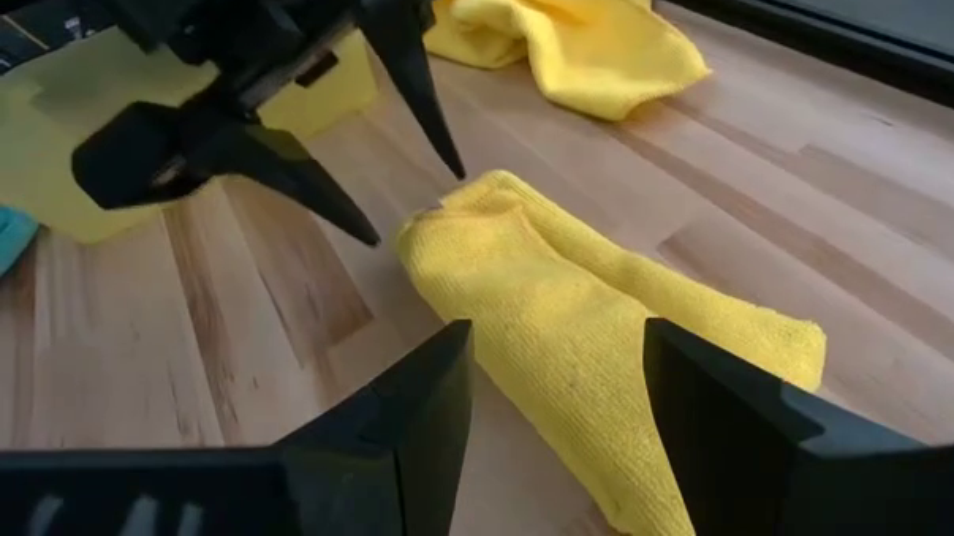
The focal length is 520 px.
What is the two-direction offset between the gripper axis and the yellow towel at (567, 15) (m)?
0.027 to the right, 0.087 up
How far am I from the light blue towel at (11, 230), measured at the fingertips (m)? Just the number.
0.429
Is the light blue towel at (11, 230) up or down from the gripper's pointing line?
down
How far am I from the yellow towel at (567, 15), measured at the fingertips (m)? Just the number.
0.333
